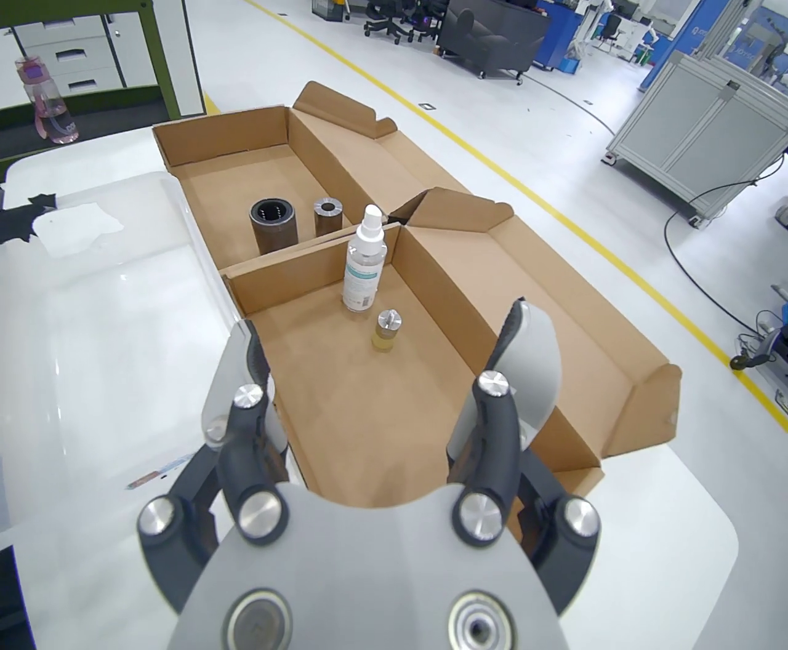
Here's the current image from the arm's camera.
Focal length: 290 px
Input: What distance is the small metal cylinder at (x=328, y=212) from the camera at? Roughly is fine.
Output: 39 cm
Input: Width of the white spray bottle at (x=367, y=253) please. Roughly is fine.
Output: 4 cm
